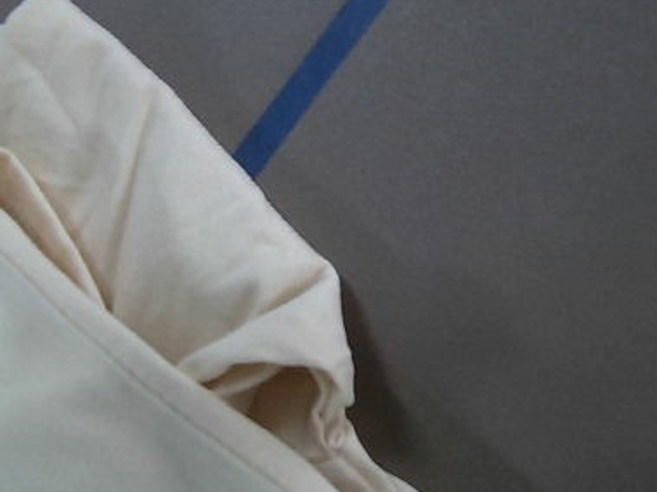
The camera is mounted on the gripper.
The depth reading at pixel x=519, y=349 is 17.6 centimetres.
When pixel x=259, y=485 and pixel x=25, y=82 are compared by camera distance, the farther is pixel x=25, y=82.
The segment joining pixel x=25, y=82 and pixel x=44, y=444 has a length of 9.9 centimetres.
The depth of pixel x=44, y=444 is 19.7 centimetres.
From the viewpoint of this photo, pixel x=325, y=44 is 21.1 centimetres away.
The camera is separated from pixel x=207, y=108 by 22.3 centimetres.
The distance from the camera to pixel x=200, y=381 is 18.2 centimetres.
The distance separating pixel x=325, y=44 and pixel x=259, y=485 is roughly 11.2 centimetres.
